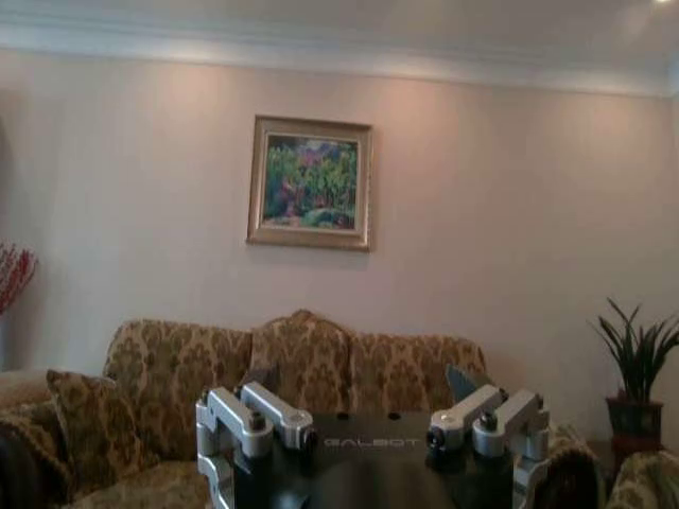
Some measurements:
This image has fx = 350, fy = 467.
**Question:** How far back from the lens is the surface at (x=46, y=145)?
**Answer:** ~2.25 m

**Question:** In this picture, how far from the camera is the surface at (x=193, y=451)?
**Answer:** ~1.66 m

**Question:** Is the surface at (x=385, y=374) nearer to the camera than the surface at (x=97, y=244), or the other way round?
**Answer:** the surface at (x=385, y=374)

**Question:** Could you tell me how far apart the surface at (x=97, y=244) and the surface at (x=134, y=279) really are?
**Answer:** ~0.30 m

